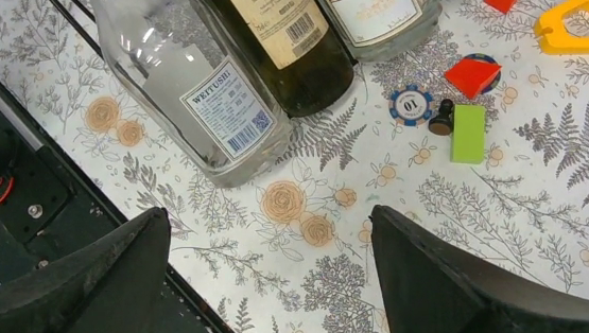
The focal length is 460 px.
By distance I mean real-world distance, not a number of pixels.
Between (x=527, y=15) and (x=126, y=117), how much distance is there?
0.406m

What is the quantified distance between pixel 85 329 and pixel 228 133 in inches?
10.58

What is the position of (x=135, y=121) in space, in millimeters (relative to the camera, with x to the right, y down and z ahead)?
(-165, -47, 466)

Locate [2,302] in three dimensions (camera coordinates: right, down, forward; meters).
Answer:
(-0.047, 0.022, 0.072)

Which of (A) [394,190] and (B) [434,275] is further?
(A) [394,190]

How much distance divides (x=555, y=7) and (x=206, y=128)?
33.2cm

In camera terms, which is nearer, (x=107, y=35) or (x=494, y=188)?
(x=107, y=35)

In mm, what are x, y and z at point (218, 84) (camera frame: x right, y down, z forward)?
(-56, -60, 332)

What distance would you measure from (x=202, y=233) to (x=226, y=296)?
0.062 m

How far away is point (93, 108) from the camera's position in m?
0.476

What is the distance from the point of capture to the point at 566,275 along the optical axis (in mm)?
380

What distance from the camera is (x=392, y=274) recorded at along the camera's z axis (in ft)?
0.414

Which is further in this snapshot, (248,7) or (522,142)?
(522,142)

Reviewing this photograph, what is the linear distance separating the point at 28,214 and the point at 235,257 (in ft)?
0.711

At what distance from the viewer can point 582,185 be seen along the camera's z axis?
39.5cm

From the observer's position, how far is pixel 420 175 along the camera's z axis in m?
0.415

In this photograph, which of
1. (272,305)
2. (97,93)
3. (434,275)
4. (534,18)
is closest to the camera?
(434,275)

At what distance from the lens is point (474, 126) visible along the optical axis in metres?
0.405

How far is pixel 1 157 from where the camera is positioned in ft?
1.448

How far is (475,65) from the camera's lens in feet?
1.356

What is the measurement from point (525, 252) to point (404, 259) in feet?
1.061

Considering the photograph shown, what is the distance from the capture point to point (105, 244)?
4.20 inches

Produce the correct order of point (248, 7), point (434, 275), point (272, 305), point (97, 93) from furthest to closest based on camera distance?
point (97, 93) → point (272, 305) → point (248, 7) → point (434, 275)
